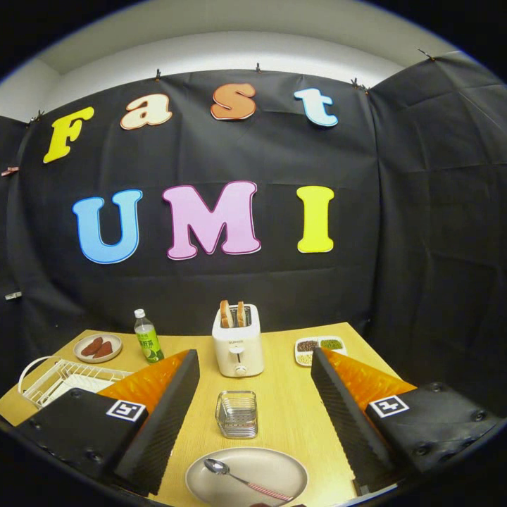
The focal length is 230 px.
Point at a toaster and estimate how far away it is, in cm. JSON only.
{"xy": [237, 341], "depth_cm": 52.4}
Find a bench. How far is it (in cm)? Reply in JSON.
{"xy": [292, 415], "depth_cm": 40.1}
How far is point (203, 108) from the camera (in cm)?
72.7
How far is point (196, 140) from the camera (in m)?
0.752
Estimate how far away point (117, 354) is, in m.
0.631
